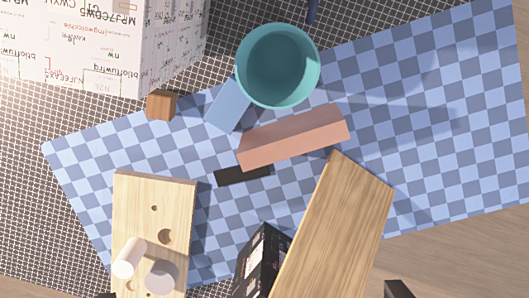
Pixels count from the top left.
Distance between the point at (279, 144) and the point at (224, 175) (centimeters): 13.0 centimetres
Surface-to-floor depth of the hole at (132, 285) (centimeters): 0.4 centimetres
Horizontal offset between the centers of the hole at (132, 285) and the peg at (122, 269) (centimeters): 7.2 centimetres
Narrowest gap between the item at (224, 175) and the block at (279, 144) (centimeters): 2.0 centimetres
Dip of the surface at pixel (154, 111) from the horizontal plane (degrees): 0 degrees
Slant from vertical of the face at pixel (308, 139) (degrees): 90 degrees
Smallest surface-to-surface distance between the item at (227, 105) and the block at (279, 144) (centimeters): 1.3 centimetres
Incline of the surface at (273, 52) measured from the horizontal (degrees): 0 degrees
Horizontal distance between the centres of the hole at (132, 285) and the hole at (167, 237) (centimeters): 10.4 centimetres
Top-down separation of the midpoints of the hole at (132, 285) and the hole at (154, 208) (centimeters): 13.9 centimetres
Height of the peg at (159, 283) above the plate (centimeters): 2.5 centimetres
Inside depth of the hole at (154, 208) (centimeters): 0.5 centimetres
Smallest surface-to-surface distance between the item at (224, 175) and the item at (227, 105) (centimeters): 4.8 centimetres
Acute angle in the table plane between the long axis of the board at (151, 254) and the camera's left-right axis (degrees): 81 degrees
